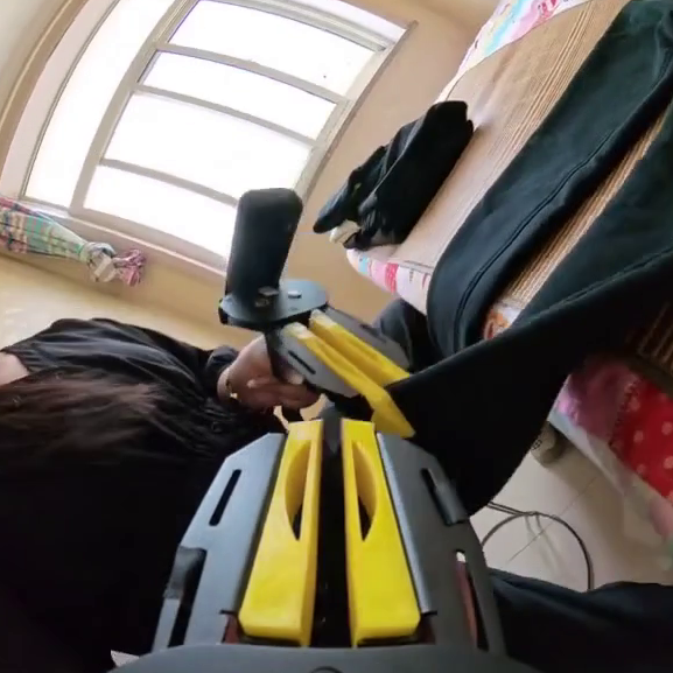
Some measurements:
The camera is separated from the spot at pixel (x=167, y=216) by 198.9 cm.
